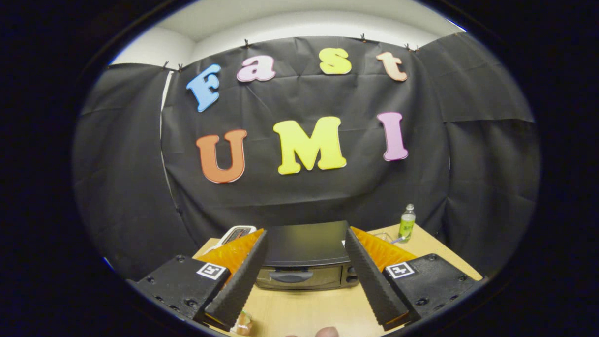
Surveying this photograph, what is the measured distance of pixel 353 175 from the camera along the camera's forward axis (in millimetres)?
793

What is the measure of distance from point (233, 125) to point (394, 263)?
0.890m

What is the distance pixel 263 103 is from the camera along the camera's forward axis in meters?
0.766

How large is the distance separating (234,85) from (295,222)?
0.961 m

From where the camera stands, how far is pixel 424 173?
76.6cm

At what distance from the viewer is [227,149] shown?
30.84 inches

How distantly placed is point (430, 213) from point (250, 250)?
1.211 metres

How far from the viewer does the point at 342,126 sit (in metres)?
0.776

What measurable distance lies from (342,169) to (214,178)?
0.695 m

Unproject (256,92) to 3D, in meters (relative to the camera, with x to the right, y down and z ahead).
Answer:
(-0.240, -0.477, 0.757)

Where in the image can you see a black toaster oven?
(305, 256)

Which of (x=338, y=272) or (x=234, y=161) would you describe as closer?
(x=338, y=272)

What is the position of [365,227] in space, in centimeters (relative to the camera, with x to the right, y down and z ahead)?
(38.3, 40.1, 81.7)

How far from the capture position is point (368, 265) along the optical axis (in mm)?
76

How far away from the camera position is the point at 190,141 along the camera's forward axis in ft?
2.519

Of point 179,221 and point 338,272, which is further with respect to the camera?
point 179,221

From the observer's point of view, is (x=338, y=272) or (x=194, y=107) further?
(x=194, y=107)

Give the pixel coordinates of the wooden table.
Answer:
(309, 310)

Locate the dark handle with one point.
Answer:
(290, 276)

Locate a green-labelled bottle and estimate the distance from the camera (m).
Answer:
(407, 223), 0.506 m

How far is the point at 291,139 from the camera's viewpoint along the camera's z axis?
0.793m
